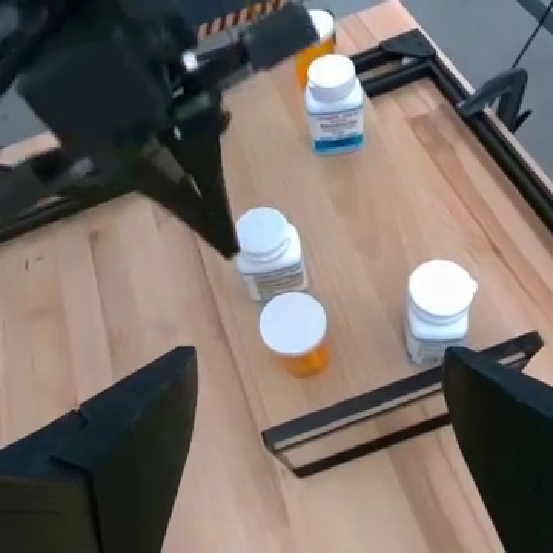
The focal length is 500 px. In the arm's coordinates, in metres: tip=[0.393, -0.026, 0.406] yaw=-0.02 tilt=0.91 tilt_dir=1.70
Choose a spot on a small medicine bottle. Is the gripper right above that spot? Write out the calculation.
Small medicine bottle: at (441, 283)
Spot straight below the gripper: (372, 524)
Gap right in the picture ≈ 0.059 m
Gap up in the picture ≈ 0.118 m
Picture right, in the arm's axes = (cos(yaw), sin(yaw)) = (cos(-0.02), sin(-0.02)) = (1.000, -0.020)
Picture up, in the arm's axes = (-sin(yaw), cos(yaw)) = (0.020, 1.000)
Move = gap right · picture right + gap up · picture up = 0.059 · (1.000, -0.020) + 0.118 · (0.020, 1.000) = (0.061, 0.117) m
New position = tip + move = (0.393, -0.026) + (0.061, 0.117) = (0.454, 0.091) m
Length of the move = √(0.061² + 0.117²) = 0.132 m
Lined up (within 0.02 m)? 0.132 ≥ 0.02, so no
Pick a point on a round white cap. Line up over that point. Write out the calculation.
Round white cap: at (294, 317)
Spot straight below the gripper: (372, 524)
Gap right in the picture ≈ -0.037 m
Gap up in the picture ≈ 0.110 m
Picture right, in the arm's axes = (cos(yaw), sin(yaw)) = (cos(-0.02), sin(-0.02)) = (1.000, -0.020)
Picture up, in the arm's axes = (-sin(yaw), cos(yaw)) = (0.020, 1.000)
Move = gap right · picture right + gap up · picture up = -0.037 · (1.000, -0.020) + 0.110 · (0.020, 1.000) = (-0.035, 0.111) m
New position = tip + move = (0.393, -0.026) + (-0.035, 0.111) = (0.358, 0.085) m
Length of the move = √((-0.035)² + 0.111²) = 0.116 m
Already lined up (within 0.02 m)? 0.116 ≥ 0.02, so no
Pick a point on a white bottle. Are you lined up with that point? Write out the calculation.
White bottle: at (335, 94)
Spot straight below the gripper: (372, 524)
Gap right in the picture ≈ 0.002 m
Gap up in the picture ≈ 0.307 m
Picture right, in the arm's axes = (cos(yaw), sin(yaw)) = (cos(-0.02), sin(-0.02)) = (1.000, -0.020)
Picture up, in the arm's axes = (-sin(yaw), cos(yaw)) = (0.020, 1.000)
Move = gap right · picture right + gap up · picture up = 0.002 · (1.000, -0.020) + 0.307 · (0.020, 1.000) = (0.008, 0.307) m
New position = tip + move = (0.393, -0.026) + (0.008, 0.307) = (0.401, 0.281) m
Length of the move = √(0.008² + 0.307²) = 0.307 m
Lined up (within 0.02 m)? 0.307 ≥ 0.02, so no
